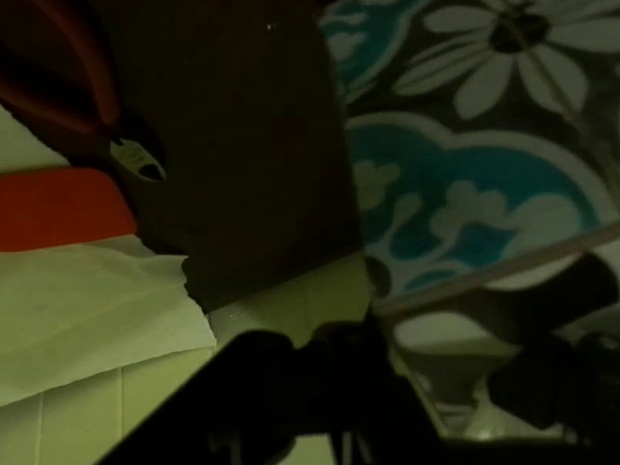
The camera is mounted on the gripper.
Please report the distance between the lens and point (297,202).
32.7 cm

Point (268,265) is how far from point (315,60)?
16.9 cm

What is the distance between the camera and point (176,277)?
35.9 cm

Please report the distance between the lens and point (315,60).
24.4 cm

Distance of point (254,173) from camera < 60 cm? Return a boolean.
true

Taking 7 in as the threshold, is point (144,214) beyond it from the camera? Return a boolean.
true

